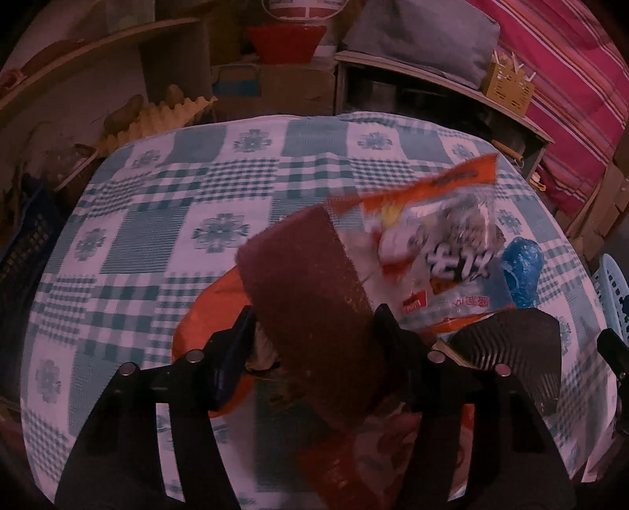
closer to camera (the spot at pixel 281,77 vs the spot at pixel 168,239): The spot at pixel 168,239
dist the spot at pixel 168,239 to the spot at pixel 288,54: 63.6 centimeters
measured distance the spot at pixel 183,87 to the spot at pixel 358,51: 61.2 centimeters
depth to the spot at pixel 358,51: 65.0 centimeters
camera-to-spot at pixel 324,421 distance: 11.4 centimeters
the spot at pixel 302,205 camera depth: 21.9 centimeters
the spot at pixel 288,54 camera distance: 51.7 centimeters
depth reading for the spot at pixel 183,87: 52.9 centimeters
